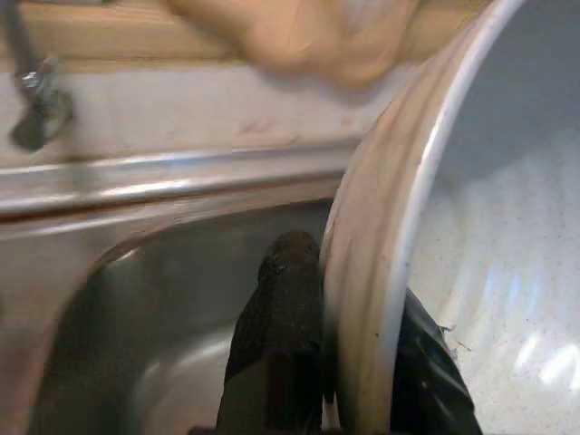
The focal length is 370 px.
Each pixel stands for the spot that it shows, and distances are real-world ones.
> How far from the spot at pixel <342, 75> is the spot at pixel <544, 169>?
I get 27.6 cm.
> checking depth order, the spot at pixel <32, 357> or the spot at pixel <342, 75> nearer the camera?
Closer: the spot at pixel <32, 357>
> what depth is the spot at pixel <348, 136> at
Looks like 41.9 cm.
